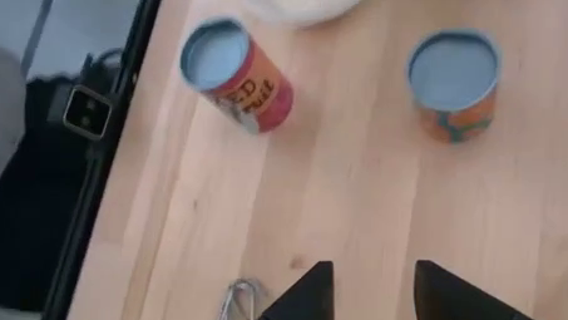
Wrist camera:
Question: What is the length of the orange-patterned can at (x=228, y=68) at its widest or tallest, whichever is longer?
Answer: 101 mm

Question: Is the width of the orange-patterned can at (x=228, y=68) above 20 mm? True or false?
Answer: True

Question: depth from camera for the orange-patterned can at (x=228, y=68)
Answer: 311 mm

